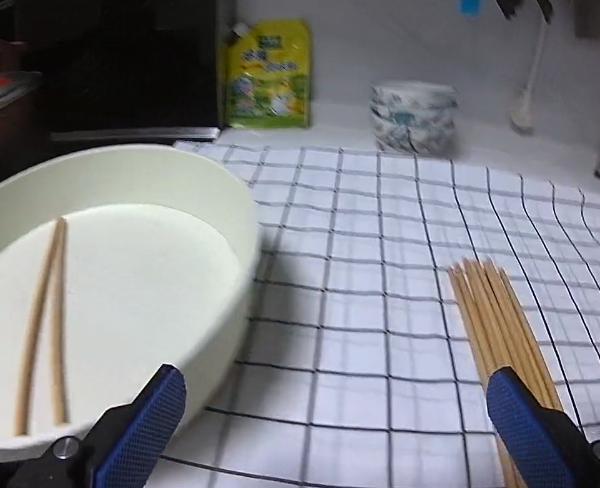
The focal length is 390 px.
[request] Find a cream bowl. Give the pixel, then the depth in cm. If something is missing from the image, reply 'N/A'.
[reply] <238, 212>, 27.1 cm
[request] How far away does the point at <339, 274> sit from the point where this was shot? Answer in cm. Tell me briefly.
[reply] In camera coordinates, the point at <339, 274> has a depth of 31.1 cm.
